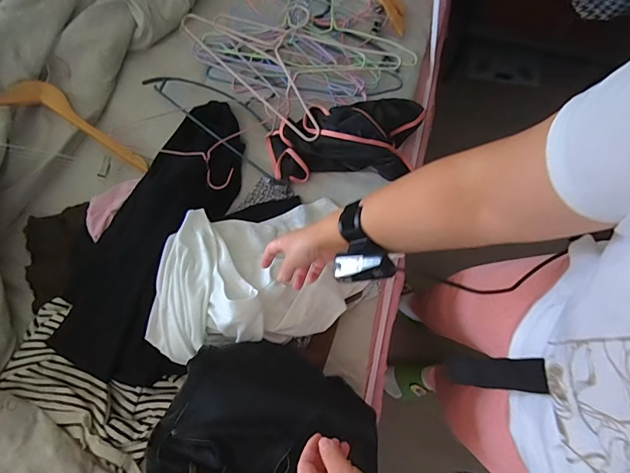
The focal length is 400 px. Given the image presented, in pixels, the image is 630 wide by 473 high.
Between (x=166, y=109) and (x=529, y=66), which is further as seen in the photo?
(x=529, y=66)

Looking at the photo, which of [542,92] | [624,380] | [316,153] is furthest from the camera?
[542,92]

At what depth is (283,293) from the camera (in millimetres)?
688

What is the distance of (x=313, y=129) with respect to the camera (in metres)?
0.831

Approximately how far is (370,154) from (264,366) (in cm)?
44.9

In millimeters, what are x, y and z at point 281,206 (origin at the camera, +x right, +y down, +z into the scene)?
(-69, -61, 819)

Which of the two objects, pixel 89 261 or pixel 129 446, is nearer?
pixel 129 446

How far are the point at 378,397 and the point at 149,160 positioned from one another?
2.183 feet

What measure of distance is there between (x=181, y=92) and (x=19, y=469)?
0.736 metres

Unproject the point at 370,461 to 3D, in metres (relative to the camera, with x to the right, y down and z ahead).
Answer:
(0.087, 0.349, 0.627)

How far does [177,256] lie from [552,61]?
4.246ft

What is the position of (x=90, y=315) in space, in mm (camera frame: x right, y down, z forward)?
(-410, 145, 737)

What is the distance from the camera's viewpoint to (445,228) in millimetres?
394

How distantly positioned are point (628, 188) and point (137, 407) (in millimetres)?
770

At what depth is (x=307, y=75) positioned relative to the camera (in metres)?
0.882

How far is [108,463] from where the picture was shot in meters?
0.678

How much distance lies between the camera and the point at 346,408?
66.8 cm

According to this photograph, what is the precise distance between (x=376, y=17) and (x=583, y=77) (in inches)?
32.48

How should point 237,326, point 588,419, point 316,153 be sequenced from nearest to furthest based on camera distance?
point 588,419, point 237,326, point 316,153

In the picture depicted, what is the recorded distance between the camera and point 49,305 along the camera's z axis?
759 millimetres

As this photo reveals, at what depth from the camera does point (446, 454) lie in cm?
110.8

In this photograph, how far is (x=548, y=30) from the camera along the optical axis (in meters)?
1.203

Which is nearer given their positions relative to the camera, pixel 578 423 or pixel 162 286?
pixel 578 423
